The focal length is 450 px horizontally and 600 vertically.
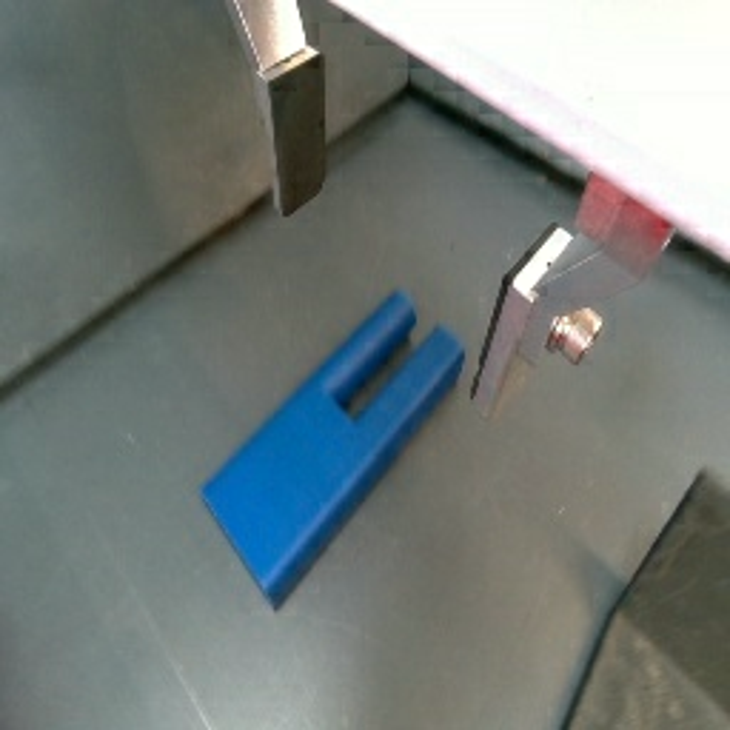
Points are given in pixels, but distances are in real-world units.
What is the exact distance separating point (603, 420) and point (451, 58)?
0.455 feet

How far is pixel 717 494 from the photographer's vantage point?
12.3 centimetres

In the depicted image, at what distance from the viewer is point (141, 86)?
202mm

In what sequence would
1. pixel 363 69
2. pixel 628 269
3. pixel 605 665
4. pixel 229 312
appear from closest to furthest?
pixel 628 269, pixel 605 665, pixel 229 312, pixel 363 69

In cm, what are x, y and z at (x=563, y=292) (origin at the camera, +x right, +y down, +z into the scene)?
(4.5, -1.2, 9.7)

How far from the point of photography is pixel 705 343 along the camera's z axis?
196 millimetres

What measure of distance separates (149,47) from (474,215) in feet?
0.556

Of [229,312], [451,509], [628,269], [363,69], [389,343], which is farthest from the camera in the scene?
[363,69]

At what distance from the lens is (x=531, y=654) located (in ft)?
0.450

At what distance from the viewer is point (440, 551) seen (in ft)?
0.500

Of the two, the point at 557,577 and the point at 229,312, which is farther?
the point at 229,312

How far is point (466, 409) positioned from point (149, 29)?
191 millimetres

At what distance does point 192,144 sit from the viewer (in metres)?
0.215

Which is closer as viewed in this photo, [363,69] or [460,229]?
[460,229]

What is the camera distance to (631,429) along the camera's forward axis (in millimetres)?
175

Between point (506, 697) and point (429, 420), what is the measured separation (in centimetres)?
7.5

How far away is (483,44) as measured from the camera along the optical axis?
0.075 meters

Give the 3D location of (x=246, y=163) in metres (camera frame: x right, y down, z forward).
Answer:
(-0.057, -0.079, 0.229)

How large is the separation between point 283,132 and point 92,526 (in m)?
0.124

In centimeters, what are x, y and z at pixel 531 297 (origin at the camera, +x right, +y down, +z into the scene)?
(4.0, -1.2, 10.1)

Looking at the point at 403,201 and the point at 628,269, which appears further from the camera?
the point at 403,201

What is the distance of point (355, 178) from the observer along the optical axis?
0.832ft

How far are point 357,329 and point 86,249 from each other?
0.396 feet
